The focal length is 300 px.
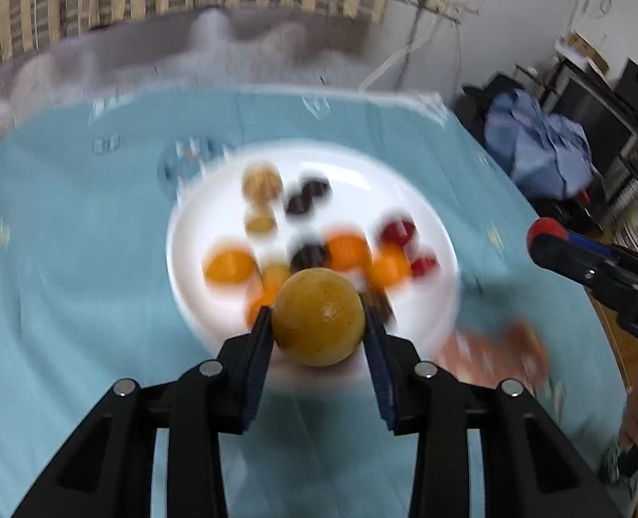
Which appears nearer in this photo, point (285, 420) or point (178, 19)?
point (285, 420)

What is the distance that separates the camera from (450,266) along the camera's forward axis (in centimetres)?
25.4

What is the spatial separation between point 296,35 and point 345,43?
0.169m

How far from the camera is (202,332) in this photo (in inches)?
7.07

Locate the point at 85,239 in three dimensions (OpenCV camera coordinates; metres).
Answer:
(-0.225, -0.014, 0.219)

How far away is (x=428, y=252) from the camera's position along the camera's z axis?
0.252 metres

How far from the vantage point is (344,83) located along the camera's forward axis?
0.918 m

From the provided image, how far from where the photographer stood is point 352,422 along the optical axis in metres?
0.193

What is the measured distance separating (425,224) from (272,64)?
814 millimetres

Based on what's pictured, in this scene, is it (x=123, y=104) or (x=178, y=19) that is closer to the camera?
(x=123, y=104)

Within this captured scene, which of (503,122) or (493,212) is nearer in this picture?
(493,212)

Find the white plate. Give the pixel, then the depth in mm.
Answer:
(432, 221), 285 mm

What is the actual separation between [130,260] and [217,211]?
0.310 ft

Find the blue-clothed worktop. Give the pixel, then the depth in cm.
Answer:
(67,241), 21.2 cm

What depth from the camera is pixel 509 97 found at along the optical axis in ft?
2.483

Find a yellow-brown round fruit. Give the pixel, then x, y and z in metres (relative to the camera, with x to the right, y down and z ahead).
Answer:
(318, 318), at (0.000, 0.020, 0.101)

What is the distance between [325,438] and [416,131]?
44.0cm

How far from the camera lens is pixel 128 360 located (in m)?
0.180

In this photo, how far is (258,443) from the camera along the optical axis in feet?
0.564

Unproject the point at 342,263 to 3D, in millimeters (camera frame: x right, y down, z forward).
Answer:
(19, 3, 235)
